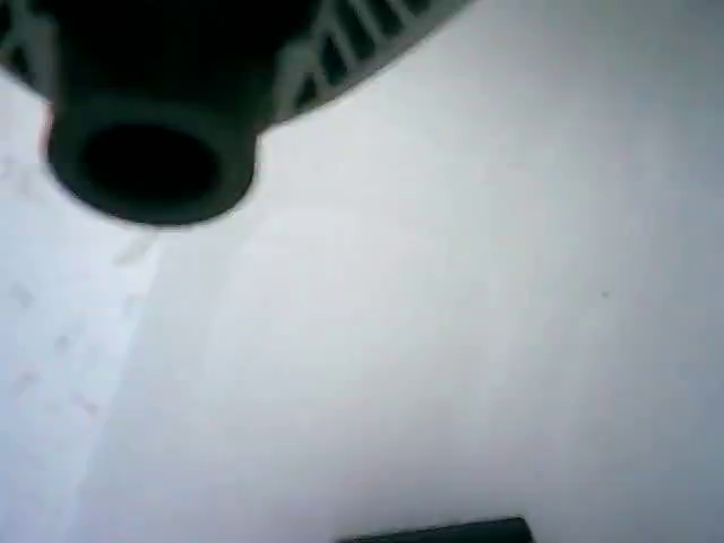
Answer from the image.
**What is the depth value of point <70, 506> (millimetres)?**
247 millimetres

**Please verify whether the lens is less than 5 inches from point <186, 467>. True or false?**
False

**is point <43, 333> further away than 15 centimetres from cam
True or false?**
True

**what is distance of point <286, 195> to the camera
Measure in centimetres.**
23.4 centimetres

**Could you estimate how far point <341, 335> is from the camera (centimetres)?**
24.4 centimetres

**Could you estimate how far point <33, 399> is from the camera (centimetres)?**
23.9 centimetres

